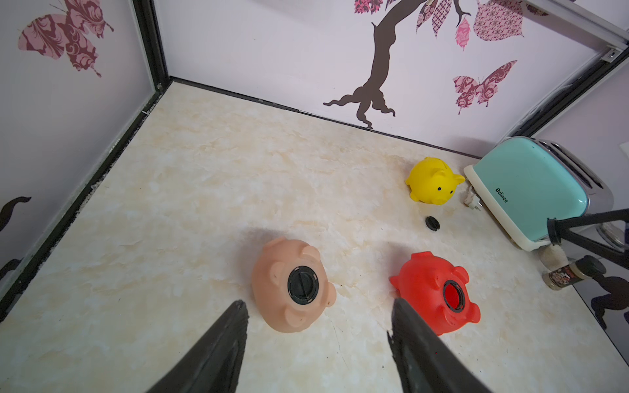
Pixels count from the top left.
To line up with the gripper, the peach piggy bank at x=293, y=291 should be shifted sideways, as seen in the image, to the right.
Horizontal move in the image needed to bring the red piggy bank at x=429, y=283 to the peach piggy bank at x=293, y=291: left.
